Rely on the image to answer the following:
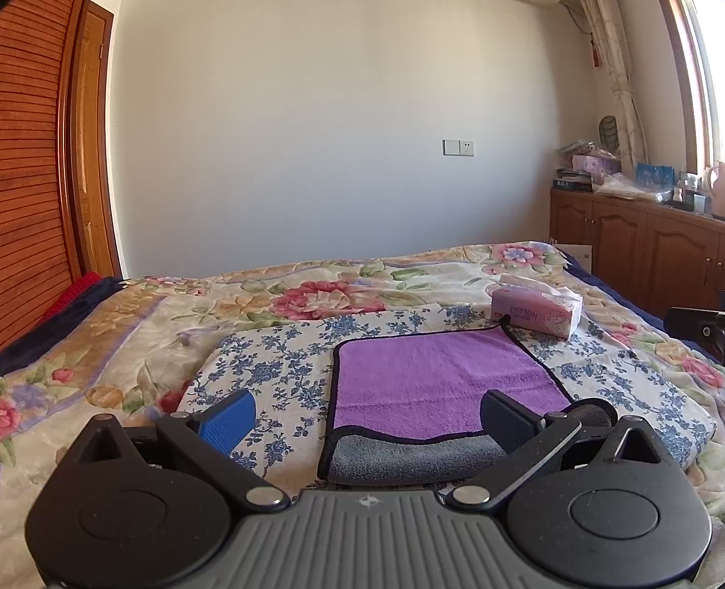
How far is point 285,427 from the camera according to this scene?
358mm

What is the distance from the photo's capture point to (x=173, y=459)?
7.9 centimetres

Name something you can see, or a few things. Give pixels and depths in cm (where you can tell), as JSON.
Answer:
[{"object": "grey underside", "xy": [414, 461], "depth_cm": 26.9}, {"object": "slatted wooden wardrobe", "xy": [24, 174]}, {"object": "blue-flowered cloth", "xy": [282, 362], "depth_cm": 50.6}, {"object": "floral blanket", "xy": [132, 325], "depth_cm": 63.7}, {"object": "pink tissue box", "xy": [536, 311], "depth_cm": 53.2}, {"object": "purple towel", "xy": [442, 386], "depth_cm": 40.9}]

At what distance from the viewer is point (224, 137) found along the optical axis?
1.547 meters

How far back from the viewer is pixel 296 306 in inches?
31.36

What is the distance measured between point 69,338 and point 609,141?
250.7 centimetres

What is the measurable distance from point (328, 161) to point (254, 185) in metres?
0.388

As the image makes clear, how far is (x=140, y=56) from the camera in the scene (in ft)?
4.298

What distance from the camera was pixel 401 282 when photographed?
0.916m

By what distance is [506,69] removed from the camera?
5.007ft

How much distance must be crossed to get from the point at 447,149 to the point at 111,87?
1.950m

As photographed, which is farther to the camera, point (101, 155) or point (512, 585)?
point (101, 155)

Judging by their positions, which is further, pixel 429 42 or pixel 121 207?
pixel 121 207

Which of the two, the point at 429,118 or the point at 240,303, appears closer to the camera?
the point at 240,303

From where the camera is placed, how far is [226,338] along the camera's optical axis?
600mm

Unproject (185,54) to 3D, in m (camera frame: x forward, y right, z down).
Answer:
(1.356, -0.942, -1.289)

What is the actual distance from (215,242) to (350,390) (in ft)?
5.104

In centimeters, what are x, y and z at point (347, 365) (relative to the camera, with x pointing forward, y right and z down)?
(48.1, -2.1, 9.8)
